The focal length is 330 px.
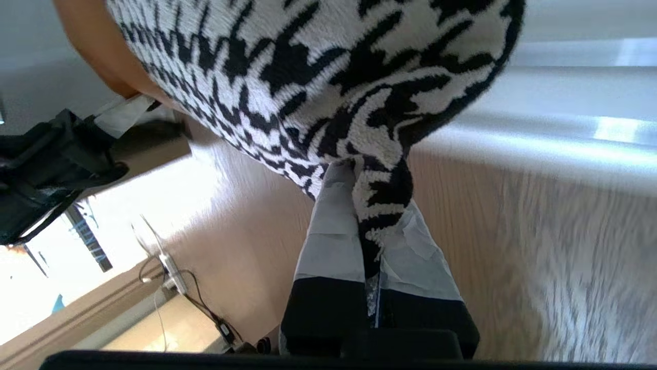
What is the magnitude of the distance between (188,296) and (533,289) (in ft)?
5.144

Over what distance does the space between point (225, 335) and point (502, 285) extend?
124.2 cm

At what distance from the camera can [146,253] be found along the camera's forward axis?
1.679m

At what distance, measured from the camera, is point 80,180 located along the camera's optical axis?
0.355 m

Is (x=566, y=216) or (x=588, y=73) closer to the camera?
(x=588, y=73)

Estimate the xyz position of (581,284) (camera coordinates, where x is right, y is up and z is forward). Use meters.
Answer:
(0.229, -0.091, 0.298)

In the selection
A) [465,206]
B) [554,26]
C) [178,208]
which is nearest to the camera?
[554,26]

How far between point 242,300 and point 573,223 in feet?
3.092

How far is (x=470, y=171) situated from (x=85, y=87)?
0.514 metres

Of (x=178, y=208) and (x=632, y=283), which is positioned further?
(x=178, y=208)

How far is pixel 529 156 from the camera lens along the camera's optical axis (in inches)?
8.44

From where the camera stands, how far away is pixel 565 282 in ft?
1.005

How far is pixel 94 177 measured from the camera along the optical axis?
359mm

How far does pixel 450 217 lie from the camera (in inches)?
14.05

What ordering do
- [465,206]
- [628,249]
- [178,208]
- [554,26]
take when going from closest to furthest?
[554,26], [628,249], [465,206], [178,208]

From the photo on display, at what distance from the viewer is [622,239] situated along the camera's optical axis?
0.847ft

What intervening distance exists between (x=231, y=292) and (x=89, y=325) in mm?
768

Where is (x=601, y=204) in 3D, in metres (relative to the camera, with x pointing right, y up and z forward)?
(0.213, -0.016, 0.256)

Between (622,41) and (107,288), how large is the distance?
1818mm

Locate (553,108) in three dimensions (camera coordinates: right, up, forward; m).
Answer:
(0.130, 0.044, 0.191)

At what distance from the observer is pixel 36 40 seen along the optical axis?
40.1 cm

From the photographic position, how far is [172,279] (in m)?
1.474

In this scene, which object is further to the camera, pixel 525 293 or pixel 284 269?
pixel 284 269
